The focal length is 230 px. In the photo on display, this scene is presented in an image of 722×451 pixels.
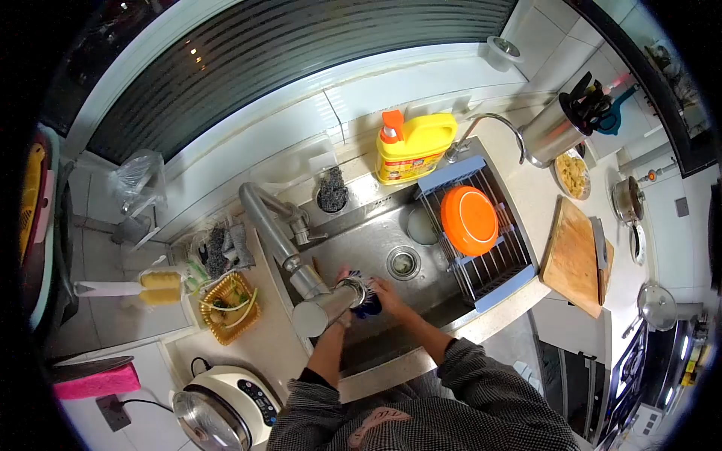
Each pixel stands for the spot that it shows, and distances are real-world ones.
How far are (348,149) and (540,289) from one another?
65.8cm

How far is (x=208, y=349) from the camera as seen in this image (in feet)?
1.545

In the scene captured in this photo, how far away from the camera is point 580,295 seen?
51.5 centimetres

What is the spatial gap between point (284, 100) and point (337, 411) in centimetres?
66.8

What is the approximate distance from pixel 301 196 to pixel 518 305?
25.54 inches

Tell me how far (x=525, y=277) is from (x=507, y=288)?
0.225ft

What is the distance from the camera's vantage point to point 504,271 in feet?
2.025

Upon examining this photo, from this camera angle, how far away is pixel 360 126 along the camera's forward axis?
461 mm

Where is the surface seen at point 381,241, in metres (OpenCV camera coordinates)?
(0.024, 0.012, 0.746)

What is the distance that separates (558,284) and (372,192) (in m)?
0.616

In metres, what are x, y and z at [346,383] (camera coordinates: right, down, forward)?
(-0.069, 0.372, 0.503)

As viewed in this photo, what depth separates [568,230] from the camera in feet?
1.750

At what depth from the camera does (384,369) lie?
0.508 m

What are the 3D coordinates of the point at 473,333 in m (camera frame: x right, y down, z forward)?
(0.254, 0.245, 0.516)

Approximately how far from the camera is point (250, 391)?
43.8cm

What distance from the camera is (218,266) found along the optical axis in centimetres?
45.9

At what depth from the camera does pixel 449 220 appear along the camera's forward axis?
1.770ft
